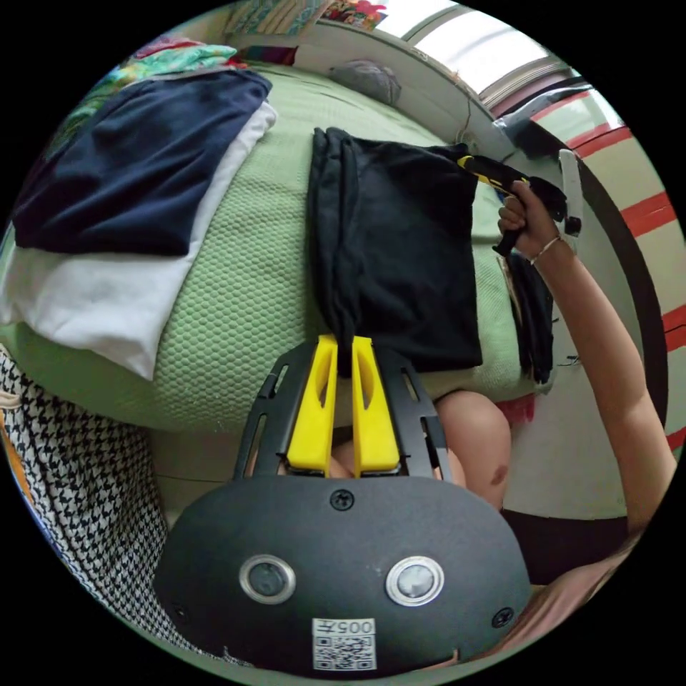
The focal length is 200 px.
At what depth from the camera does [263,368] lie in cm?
17.4

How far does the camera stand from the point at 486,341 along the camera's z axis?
321 mm

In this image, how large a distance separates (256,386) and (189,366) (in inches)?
2.49

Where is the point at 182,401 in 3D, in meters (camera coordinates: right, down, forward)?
(-0.150, 0.050, 0.143)

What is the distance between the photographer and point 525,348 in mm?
381

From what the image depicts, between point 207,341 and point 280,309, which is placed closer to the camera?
point 207,341

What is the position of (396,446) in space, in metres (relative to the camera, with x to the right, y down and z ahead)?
(0.019, 0.037, 0.067)

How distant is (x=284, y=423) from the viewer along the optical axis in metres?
0.072

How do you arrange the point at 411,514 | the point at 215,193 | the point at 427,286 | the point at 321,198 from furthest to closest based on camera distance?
the point at 427,286, the point at 321,198, the point at 215,193, the point at 411,514

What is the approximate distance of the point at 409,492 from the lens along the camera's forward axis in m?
0.047

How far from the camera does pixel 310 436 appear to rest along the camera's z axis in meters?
0.069

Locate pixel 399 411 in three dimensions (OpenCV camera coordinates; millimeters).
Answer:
(22, 27, 78)

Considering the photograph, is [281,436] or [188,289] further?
[188,289]

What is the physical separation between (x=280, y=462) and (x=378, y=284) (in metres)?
0.203

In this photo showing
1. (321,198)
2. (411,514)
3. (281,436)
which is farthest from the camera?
(321,198)

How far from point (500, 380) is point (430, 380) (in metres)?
0.241

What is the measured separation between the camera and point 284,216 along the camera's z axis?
188 millimetres

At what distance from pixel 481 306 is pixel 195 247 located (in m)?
0.451

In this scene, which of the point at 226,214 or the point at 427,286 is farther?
the point at 427,286

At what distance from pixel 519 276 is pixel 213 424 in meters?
0.691

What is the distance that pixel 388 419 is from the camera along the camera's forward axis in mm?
77

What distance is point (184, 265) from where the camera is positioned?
0.132m

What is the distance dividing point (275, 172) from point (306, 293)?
0.551 ft
